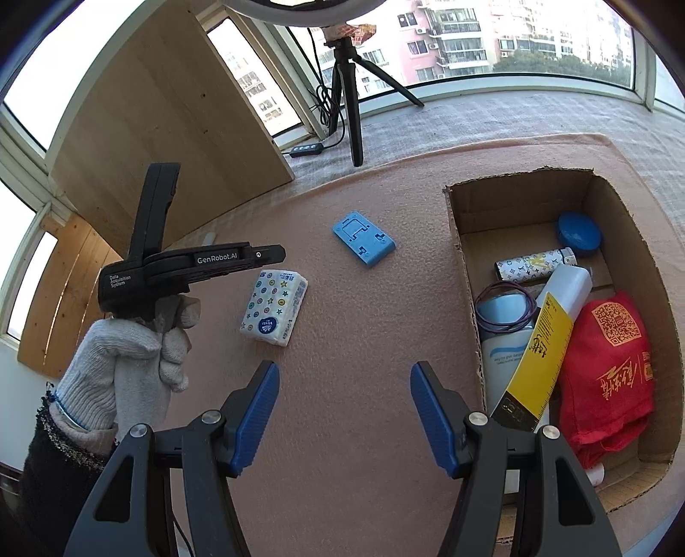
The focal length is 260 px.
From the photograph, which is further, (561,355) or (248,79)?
(248,79)

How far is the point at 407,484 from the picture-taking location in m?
0.17

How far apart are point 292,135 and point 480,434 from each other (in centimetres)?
55.0

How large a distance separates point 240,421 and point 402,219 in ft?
0.84

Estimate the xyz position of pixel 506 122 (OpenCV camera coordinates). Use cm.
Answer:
(25.1, -27.0, 28.3)

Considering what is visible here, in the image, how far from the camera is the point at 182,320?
0.602 ft

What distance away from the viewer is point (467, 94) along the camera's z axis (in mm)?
341

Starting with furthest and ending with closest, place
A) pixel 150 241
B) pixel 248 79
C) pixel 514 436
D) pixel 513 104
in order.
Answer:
pixel 248 79 > pixel 513 104 > pixel 150 241 > pixel 514 436

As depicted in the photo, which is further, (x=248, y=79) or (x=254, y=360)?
(x=248, y=79)

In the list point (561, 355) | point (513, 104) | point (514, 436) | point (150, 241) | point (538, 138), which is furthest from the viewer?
point (513, 104)

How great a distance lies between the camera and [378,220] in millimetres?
287

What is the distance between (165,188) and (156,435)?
17.7 cm

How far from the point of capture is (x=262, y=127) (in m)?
0.32

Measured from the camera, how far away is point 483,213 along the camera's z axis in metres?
0.21

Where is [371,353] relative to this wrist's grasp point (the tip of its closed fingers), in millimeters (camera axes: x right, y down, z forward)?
(23, 13, 97)

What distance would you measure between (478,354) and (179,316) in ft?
0.70

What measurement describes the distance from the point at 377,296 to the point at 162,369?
201 mm

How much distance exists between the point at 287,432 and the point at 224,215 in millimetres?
397

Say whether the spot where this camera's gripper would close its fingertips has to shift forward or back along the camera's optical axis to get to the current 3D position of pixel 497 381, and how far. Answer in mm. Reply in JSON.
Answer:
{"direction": "forward", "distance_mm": 20}

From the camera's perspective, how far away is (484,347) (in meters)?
0.17

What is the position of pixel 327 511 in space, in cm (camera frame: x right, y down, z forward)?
(-1.5, 18.8, 17.5)

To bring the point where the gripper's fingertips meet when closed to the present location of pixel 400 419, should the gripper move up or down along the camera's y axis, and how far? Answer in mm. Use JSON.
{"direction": "down", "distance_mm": 61}

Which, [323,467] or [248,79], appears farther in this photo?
[248,79]

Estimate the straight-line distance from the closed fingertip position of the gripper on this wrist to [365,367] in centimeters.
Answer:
9.9

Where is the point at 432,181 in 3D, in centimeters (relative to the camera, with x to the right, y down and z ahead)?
(10.5, -13.7, 28.0)

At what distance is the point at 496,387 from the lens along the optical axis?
0.489 feet

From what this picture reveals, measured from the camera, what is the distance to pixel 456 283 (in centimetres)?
22.1
